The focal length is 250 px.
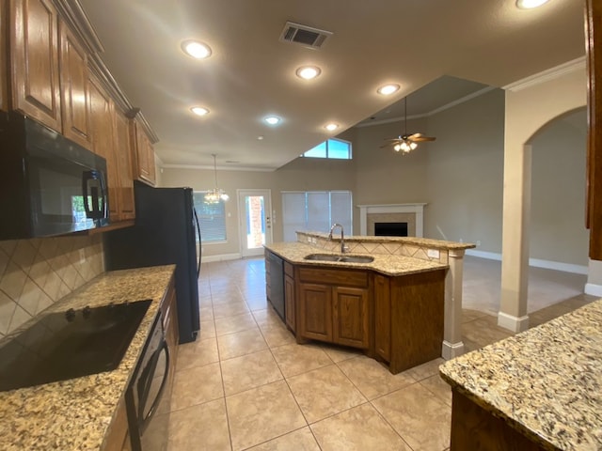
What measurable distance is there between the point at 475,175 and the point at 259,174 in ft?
18.7

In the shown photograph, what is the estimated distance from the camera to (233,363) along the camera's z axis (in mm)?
2307

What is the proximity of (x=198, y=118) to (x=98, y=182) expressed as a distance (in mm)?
2218

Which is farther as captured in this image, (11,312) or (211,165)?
(211,165)

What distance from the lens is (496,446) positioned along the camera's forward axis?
2.32 feet

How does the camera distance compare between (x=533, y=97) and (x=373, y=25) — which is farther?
(x=533, y=97)

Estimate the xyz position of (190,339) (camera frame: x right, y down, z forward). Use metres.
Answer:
(-1.20, 1.24, 2.67)

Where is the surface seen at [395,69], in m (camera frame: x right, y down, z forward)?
(0.78, -1.29, 2.04)

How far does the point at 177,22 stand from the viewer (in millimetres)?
1460

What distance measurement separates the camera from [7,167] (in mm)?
714

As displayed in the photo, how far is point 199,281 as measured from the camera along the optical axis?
16.0ft

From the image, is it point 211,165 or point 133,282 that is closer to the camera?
point 133,282

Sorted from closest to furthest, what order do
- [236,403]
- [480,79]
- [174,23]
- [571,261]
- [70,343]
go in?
[70,343] < [174,23] < [236,403] < [480,79] < [571,261]

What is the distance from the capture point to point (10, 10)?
2.64ft

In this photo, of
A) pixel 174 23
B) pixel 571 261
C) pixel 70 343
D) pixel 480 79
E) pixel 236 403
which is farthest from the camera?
pixel 571 261

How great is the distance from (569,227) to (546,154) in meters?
1.51

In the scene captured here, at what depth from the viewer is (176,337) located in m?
2.35

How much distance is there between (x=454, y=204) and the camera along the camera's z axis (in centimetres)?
678

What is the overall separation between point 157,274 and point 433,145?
7.77m

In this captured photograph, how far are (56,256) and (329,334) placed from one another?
2190mm

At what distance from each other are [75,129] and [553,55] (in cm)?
333

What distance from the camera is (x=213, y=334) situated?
2844 millimetres

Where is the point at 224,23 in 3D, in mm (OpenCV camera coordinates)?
(-462, -1222, 1486)
